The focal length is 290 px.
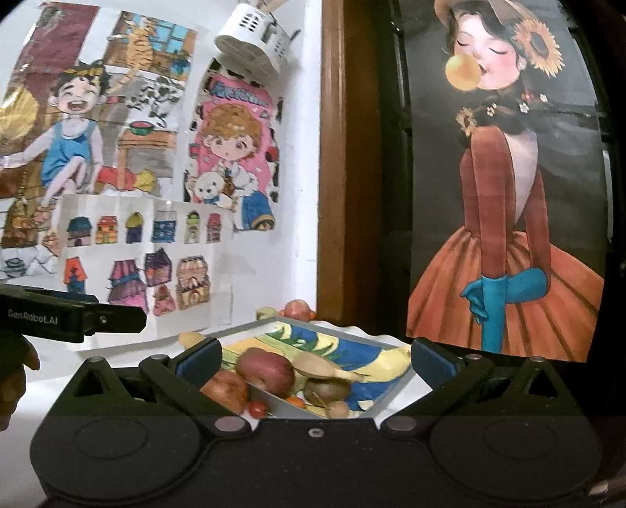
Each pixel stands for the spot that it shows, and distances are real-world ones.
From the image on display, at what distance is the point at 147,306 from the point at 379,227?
654 millimetres

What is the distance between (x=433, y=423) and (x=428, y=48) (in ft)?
3.364

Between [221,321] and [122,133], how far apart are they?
0.436 metres

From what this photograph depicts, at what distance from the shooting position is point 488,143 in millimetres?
646

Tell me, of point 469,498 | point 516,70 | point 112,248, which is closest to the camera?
point 469,498

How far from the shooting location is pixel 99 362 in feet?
0.228

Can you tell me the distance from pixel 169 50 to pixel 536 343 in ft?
3.708

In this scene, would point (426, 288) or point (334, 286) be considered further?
point (426, 288)

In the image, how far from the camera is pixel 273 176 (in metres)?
0.690

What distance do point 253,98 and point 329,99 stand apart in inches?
7.91

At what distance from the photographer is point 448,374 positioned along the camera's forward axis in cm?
9.1

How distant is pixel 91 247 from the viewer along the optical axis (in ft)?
1.234

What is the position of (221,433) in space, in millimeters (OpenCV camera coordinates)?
(-19, 34, 51)

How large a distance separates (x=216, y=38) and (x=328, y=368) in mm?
661

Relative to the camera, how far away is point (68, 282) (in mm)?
347

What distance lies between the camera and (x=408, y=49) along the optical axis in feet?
2.365

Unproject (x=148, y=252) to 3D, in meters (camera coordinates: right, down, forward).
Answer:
(-0.298, -0.031, 0.459)

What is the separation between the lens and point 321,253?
74.3 cm

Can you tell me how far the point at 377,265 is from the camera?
0.859m

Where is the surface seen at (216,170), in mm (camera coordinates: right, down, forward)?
(-208, -208, 562)

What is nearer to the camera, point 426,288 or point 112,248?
point 112,248

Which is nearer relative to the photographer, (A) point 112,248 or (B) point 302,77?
(A) point 112,248

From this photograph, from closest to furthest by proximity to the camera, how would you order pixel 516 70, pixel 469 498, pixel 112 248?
pixel 469 498, pixel 112 248, pixel 516 70
